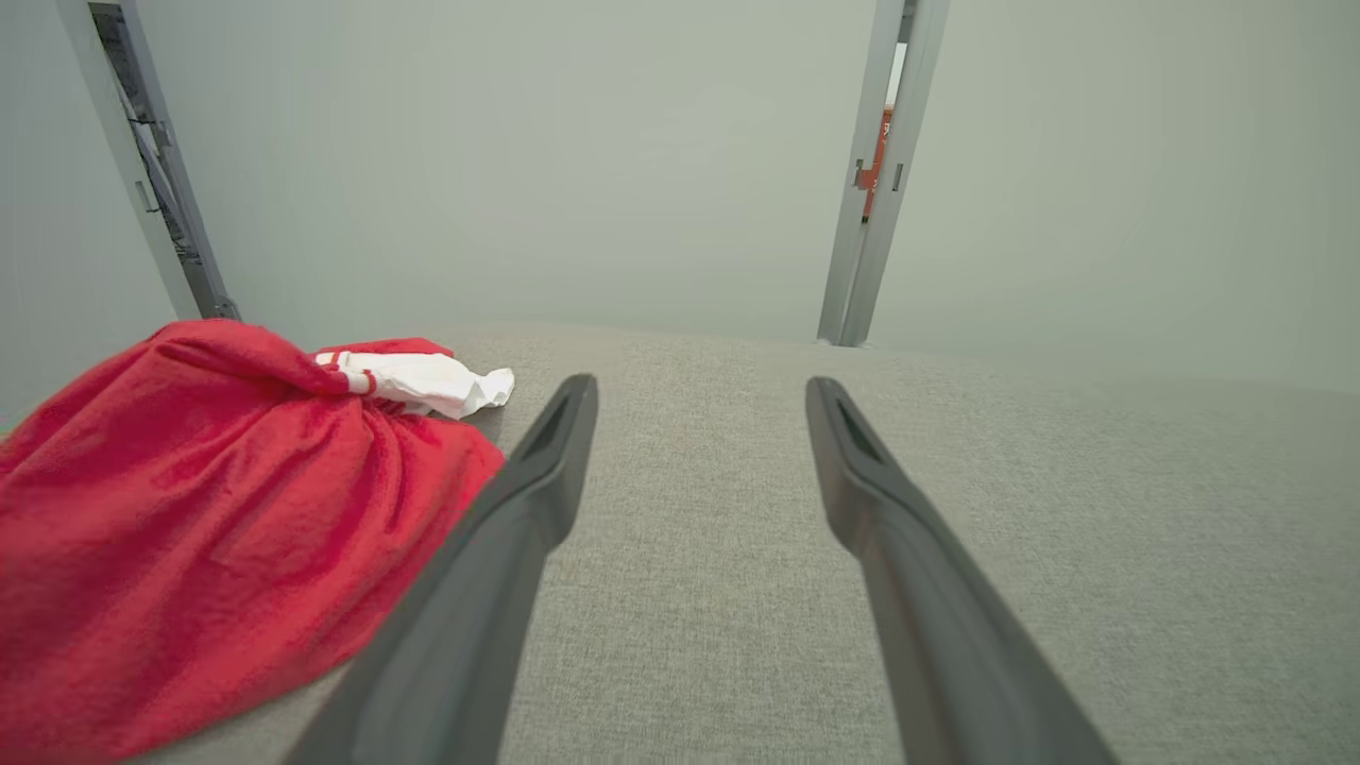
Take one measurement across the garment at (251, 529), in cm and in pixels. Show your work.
Real size ≈ 14.7 cm
Endpoints: (251, 326), (251, 707)
Size in pixels = 707 - 326 = 381 px
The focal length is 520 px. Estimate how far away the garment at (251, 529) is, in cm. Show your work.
Distance = focal length · real size / size in pixels = 520 · 14.7 / 381 = 20.1 cm
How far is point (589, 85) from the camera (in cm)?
64.7
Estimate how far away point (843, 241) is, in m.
0.72
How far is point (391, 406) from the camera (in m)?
0.28
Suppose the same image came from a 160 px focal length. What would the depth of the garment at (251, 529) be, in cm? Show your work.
Distance = focal length · real size / size in pixels = 160 · 14.7 / 381 = 6.2 cm
